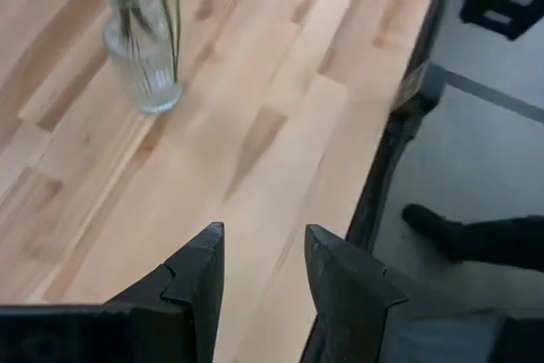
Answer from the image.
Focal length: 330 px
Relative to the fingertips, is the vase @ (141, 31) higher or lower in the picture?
The vase @ (141, 31) is higher in the picture.

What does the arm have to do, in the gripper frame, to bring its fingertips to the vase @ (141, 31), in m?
Move 0.091 m to the left, 0.082 m up and 0.197 m forward.

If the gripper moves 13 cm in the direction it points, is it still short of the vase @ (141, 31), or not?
yes

